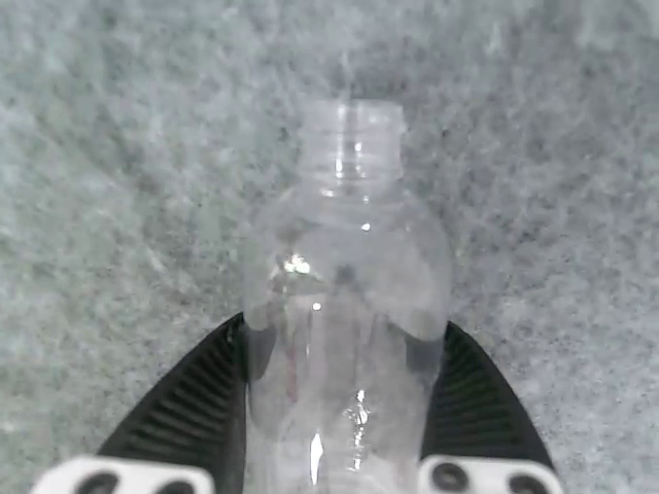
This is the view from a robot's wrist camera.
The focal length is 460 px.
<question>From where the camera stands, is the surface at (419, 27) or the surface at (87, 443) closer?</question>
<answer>The surface at (419, 27)</answer>
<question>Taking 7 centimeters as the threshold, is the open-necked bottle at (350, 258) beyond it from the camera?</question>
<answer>Yes</answer>
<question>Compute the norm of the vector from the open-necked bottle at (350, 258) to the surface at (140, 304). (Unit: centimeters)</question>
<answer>Around 5.9 centimeters</answer>
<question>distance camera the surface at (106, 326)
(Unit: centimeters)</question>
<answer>Around 12.7 centimeters</answer>
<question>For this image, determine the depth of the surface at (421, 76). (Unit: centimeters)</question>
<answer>Around 11.2 centimeters</answer>
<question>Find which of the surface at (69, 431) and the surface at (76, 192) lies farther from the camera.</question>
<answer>The surface at (69, 431)</answer>
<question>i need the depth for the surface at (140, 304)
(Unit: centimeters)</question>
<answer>Around 12.6 centimeters</answer>
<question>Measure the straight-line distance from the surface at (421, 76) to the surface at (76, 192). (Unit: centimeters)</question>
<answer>Around 8.9 centimeters</answer>
